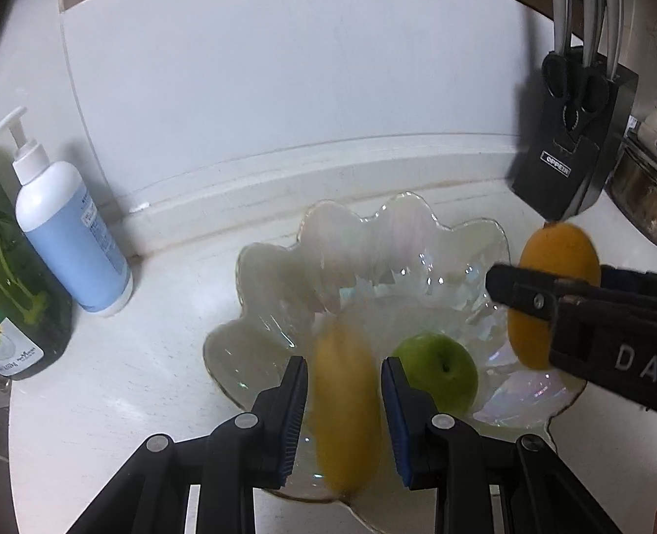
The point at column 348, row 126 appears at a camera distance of 26.0 centimetres.
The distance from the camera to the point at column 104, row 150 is 18.5 centimetres.
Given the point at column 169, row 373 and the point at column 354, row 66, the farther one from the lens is the point at column 354, row 66.
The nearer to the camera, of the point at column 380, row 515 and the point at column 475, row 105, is the point at column 380, row 515.
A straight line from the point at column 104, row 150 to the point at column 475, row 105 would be 36.9 centimetres long.
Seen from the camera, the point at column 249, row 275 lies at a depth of 16.1 centimetres.
